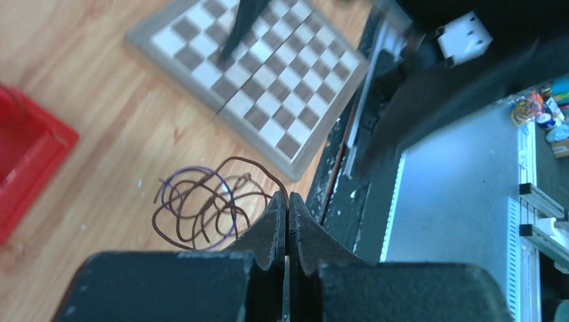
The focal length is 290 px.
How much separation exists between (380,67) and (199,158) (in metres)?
0.405

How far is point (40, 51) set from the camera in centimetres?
32.5

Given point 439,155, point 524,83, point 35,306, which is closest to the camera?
point 524,83

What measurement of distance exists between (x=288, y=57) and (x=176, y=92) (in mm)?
179

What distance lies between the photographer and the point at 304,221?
0.335 ft

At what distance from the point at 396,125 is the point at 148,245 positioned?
11.77 inches

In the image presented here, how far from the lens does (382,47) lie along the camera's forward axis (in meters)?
0.601

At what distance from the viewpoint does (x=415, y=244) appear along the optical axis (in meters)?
0.512

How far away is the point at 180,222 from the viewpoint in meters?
0.349

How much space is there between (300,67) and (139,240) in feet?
1.095

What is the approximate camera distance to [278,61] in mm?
444

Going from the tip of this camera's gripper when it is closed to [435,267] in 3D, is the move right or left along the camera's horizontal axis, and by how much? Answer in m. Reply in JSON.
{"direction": "right", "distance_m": 0.019}

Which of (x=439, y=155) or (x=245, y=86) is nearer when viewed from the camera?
(x=245, y=86)

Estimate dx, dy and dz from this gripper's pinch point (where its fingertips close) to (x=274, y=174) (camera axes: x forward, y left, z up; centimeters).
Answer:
(27.3, 2.1, 0.2)

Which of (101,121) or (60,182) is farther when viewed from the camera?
(101,121)

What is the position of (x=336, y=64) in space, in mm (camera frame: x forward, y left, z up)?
(502, -81, 171)

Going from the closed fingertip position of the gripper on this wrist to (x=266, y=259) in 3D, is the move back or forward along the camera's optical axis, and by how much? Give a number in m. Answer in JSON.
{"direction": "back", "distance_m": 0.080}

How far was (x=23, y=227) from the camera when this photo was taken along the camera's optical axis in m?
0.282

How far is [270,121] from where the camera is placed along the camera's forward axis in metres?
0.413

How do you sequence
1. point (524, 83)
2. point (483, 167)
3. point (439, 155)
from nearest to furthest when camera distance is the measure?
point (524, 83) → point (439, 155) → point (483, 167)

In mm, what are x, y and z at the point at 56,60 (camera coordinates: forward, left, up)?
(330, 268, 119)

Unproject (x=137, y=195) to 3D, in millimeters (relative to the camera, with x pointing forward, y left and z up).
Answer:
(335, 177, -37)

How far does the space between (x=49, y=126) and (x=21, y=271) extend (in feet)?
0.464

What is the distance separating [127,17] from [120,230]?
0.276m

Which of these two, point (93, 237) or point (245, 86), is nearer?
point (93, 237)

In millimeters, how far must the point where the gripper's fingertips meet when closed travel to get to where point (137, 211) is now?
254

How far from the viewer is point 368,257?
0.457 m
